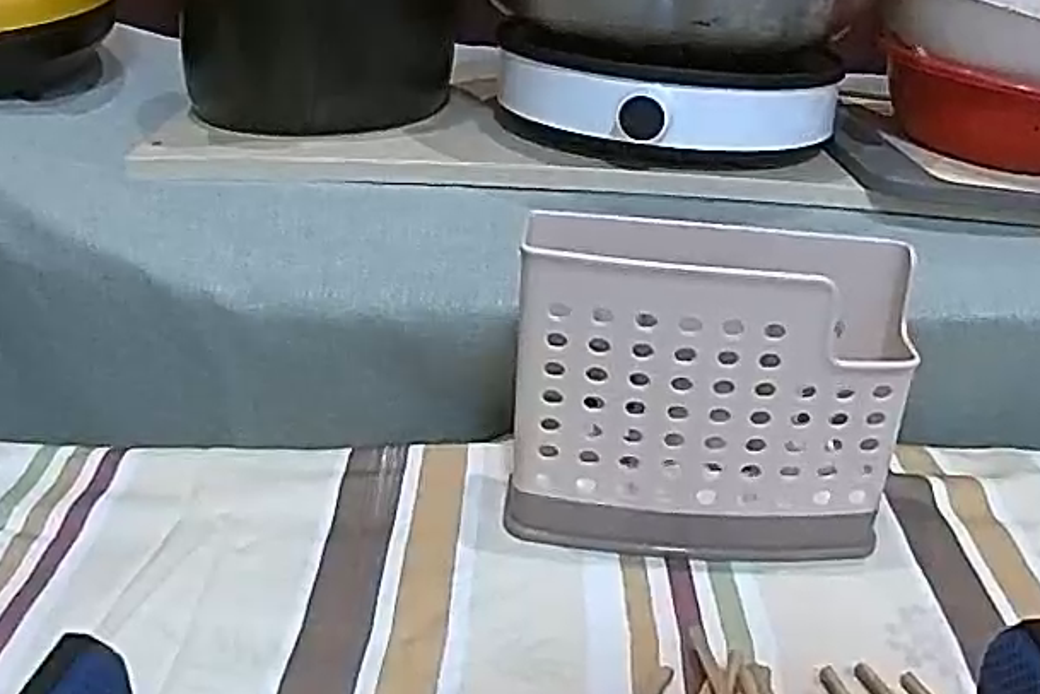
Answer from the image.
1. Picture the camera frozen in place: which way must the beige perforated utensil holder at (712, 385) move to reach the horizontal centre of the image?
left
2. Assess: is the beige perforated utensil holder at (712, 385) narrow enough for a finger spread of 360 mm? True or false?
true
3. I need the image direction: is the cooker up or down from the beige perforated utensil holder at (712, 385) in this shot?
up
